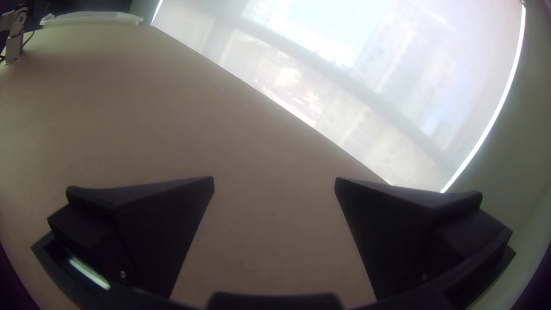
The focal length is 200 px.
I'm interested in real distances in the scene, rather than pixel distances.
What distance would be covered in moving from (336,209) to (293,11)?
0.742 m

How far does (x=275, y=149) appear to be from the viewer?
0.349 meters

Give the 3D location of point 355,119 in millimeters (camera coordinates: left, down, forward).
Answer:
(-302, -45, 707)

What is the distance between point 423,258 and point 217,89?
462 millimetres

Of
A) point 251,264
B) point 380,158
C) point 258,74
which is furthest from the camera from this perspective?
point 258,74

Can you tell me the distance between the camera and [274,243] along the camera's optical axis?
190 mm

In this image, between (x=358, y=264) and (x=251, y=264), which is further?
(x=358, y=264)

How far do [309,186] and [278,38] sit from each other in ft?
2.150

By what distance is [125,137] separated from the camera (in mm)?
198

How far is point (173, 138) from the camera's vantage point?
24.5 cm

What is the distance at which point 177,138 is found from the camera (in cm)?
24.9

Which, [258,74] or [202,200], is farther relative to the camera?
[258,74]

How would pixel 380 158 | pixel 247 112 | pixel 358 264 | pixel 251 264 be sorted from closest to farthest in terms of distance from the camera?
1. pixel 251 264
2. pixel 358 264
3. pixel 247 112
4. pixel 380 158

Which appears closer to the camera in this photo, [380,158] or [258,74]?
[380,158]

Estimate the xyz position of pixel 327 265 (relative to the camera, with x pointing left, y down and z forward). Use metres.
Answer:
(-0.061, 0.158, 0.188)

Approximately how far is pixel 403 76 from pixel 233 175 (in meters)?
0.671

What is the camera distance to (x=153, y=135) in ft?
0.754

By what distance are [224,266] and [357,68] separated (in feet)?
2.348

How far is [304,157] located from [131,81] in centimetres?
37.1

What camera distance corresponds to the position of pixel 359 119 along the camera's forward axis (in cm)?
70.1

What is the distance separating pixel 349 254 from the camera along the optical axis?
215mm

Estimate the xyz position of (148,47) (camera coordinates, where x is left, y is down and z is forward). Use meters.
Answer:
(0.381, -0.252, 0.459)

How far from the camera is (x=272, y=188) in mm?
264
